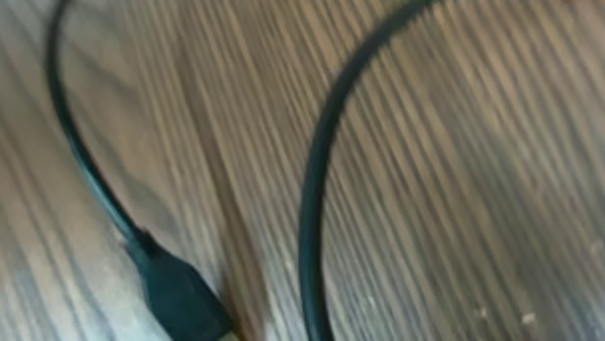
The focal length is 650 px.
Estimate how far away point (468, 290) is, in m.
0.16
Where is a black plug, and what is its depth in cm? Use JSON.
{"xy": [190, 312], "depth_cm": 17.9}
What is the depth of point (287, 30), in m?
0.20
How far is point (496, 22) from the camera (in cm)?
17.2
